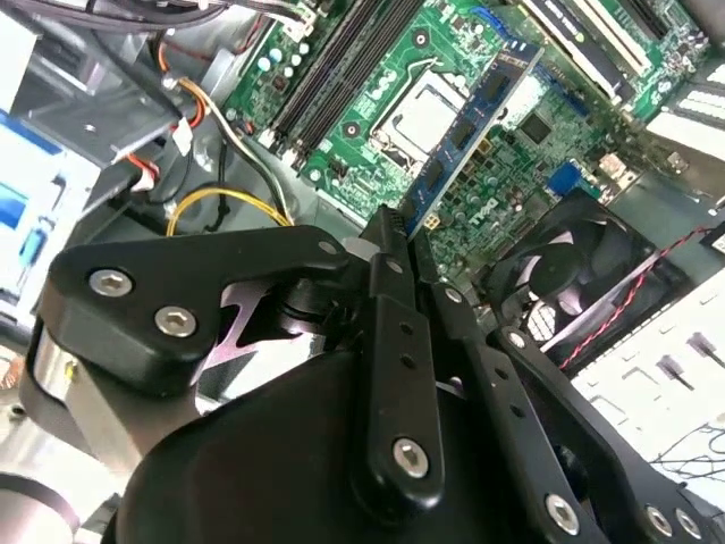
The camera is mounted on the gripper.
In this image, the depth of the long blue circuit-board ram stick near (471, 124) is roughly 15.2 cm.
Of the spot at pixel (498, 385) and the spot at pixel (126, 94), the camera is closer to the spot at pixel (498, 385).
In camera coordinates, the spot at pixel (517, 293) has a depth of 29.6 cm.
The z-distance from the camera to the spot at pixel (297, 308) is 11.1 cm.
The spot at pixel (422, 134) has a depth from the camera of 31.7 cm.
